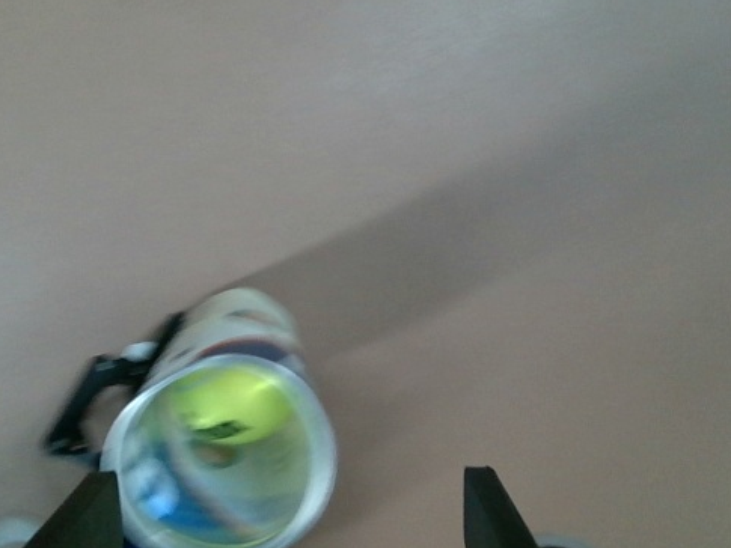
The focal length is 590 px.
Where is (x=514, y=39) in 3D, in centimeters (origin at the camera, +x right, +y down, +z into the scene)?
(10.1, -16.0, 40.1)

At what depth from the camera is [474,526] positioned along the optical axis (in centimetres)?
14.1

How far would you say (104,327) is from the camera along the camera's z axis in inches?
15.13

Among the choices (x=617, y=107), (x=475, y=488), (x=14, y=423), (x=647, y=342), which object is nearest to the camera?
(x=475, y=488)

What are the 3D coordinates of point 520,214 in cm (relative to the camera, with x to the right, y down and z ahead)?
(11.0, -4.3, 42.2)

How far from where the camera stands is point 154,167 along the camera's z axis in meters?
0.374

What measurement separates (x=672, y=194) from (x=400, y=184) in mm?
205

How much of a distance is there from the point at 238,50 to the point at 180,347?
20.0cm

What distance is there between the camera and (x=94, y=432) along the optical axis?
0.389m

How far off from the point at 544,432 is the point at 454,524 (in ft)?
0.324

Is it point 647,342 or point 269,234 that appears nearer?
point 269,234

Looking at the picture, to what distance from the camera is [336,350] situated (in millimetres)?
415

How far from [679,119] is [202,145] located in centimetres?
33.8

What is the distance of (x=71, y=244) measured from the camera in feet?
1.220

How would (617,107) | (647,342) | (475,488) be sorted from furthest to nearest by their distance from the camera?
(647,342)
(617,107)
(475,488)

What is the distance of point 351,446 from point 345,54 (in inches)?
10.84

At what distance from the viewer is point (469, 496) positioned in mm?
144

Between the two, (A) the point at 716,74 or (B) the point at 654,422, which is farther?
(B) the point at 654,422

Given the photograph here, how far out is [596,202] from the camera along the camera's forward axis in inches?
16.91

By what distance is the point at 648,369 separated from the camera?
458 mm

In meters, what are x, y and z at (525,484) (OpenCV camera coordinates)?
(0.122, 0.162, 0.457)

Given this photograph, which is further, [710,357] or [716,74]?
[710,357]

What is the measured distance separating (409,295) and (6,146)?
0.929ft
